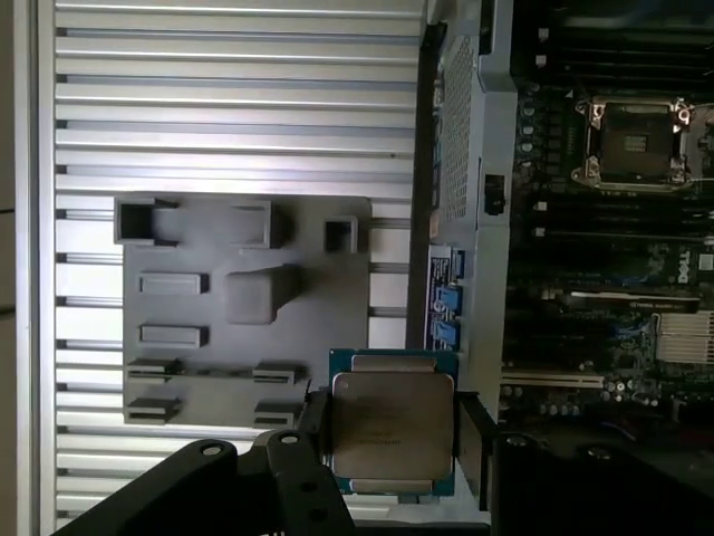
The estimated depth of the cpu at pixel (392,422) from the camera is 0.155 metres.
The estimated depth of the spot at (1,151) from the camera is 0.415 metres.
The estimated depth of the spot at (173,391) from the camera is 0.394 metres.
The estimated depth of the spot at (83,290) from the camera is 0.398 metres.
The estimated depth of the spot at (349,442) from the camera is 0.156 metres.
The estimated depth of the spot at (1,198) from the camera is 0.407 metres.
